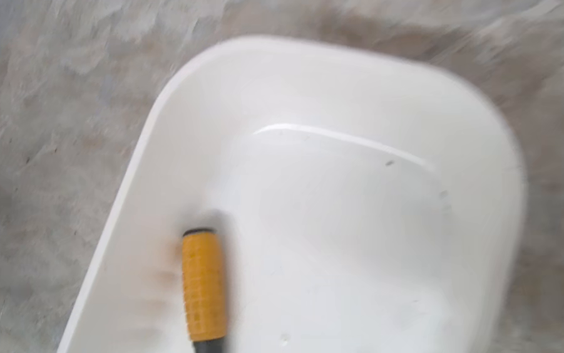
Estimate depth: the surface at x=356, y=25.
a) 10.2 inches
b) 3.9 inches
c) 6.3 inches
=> a) 10.2 inches
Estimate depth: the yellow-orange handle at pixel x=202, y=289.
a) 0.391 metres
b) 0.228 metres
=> b) 0.228 metres
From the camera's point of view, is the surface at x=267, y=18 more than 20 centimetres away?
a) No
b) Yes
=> b) Yes
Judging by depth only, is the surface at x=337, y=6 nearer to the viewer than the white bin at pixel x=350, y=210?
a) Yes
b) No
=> b) No
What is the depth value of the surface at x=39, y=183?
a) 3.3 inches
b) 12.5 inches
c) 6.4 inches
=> b) 12.5 inches
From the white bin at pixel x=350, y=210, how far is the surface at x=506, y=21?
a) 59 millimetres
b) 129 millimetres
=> b) 129 millimetres
